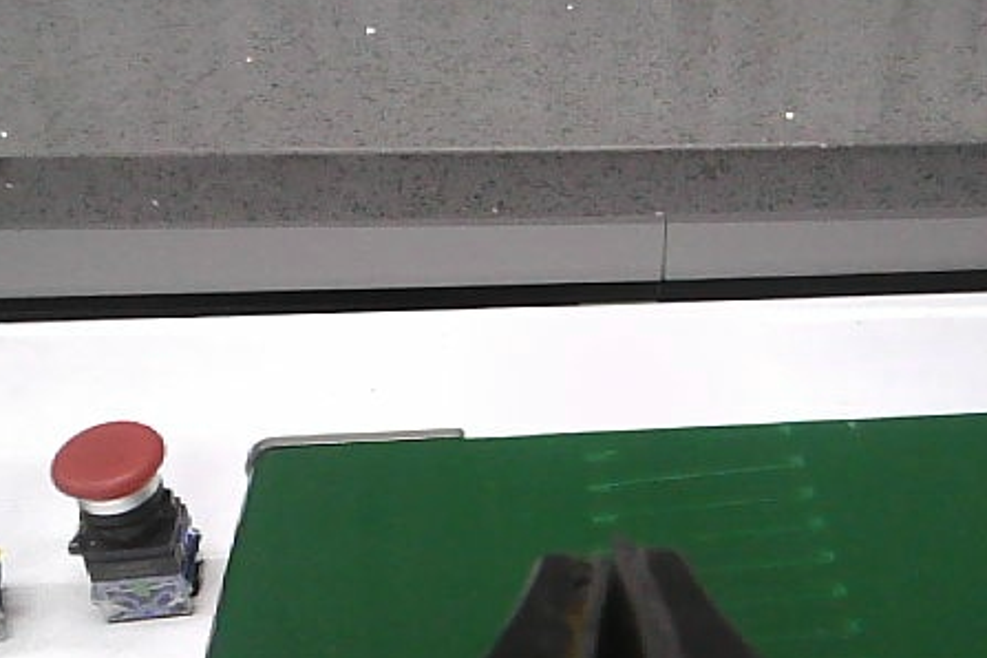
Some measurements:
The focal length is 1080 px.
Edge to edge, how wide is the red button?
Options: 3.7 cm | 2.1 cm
3.7 cm
